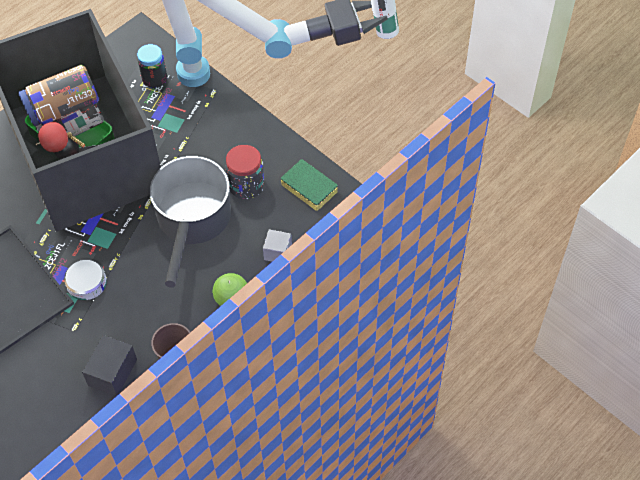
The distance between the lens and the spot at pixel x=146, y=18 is 2.81m.
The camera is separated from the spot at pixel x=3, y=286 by 2.40m.
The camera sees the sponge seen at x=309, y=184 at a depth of 2.51m.
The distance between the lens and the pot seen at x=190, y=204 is 2.51m.
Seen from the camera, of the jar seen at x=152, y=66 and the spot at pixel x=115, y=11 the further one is the spot at pixel x=115, y=11.
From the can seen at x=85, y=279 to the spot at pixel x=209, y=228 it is 0.28m.
